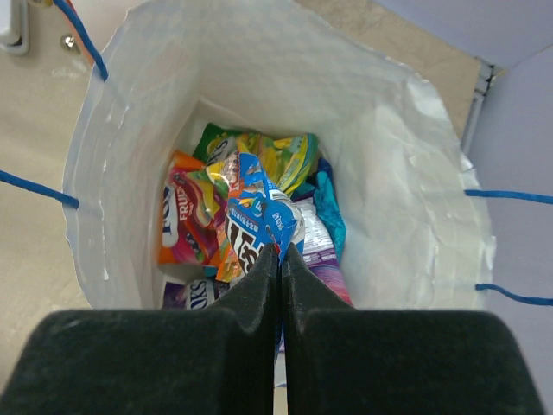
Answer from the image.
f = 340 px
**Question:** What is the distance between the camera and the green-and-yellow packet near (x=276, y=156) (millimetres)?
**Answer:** around 381 millimetres

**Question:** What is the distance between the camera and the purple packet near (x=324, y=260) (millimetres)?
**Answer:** around 363 millimetres

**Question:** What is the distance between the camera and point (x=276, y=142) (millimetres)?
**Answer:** around 388 millimetres

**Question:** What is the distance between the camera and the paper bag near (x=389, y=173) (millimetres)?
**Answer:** around 310 millimetres

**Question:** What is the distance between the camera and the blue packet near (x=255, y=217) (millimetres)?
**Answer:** around 168 millimetres

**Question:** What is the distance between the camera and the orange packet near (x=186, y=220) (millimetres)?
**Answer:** around 352 millimetres

